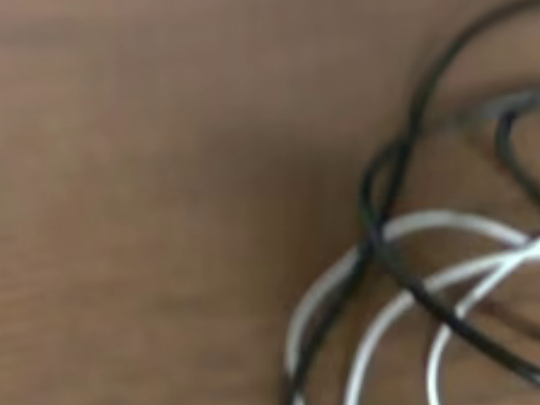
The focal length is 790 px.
The camera's distance to the spot at pixel column 412, row 258 comes out to 25.5 cm.
The camera's distance to the spot at pixel column 524, row 42 comes out to 27.7 cm.
The camera's distance to the spot at pixel column 347, row 277 comes out to 25.6 cm.
The camera's distance to the spot at pixel column 112, row 124 comes out to 29.2 cm.
The camera's distance to the spot at pixel column 248, row 59 comes out to 29.3 cm.
The camera's distance to the spot at pixel column 236, row 197 comes out to 27.3 cm.
The distance of the spot at pixel column 168, row 321 from the spot at pixel column 112, row 124 is about 7.7 cm.
The camera is separated from the spot at pixel column 168, row 321 by 26.1 cm.
